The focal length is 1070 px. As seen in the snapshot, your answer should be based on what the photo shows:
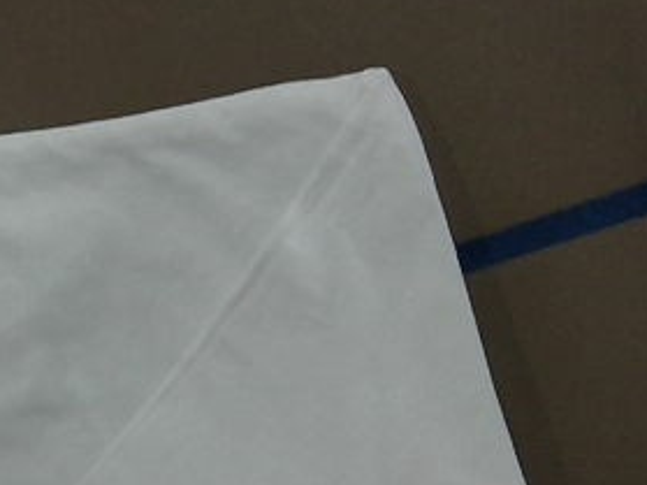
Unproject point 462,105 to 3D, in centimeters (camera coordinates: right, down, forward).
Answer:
(4.6, -4.5, 35.3)

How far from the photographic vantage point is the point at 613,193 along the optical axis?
343 mm

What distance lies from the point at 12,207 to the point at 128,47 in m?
0.072

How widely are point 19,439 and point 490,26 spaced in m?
0.219

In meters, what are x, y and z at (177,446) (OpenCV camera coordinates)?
(-0.050, 0.069, 0.373)

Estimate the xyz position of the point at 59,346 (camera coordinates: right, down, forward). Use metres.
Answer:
(-0.094, 0.037, 0.382)

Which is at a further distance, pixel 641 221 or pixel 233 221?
pixel 233 221

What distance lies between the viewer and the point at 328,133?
357mm

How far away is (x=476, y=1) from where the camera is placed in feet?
1.150

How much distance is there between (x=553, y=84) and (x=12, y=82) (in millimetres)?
194

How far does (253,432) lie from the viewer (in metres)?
0.367

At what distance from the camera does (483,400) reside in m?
0.348

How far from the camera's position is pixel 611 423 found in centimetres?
34.6

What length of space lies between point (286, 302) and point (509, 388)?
0.251 ft

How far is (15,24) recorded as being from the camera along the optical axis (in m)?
0.388

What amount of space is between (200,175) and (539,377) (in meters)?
0.130

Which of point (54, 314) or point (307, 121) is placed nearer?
point (307, 121)

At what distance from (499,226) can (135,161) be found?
0.417 ft

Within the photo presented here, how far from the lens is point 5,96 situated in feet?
1.278

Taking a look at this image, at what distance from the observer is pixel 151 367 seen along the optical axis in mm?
374
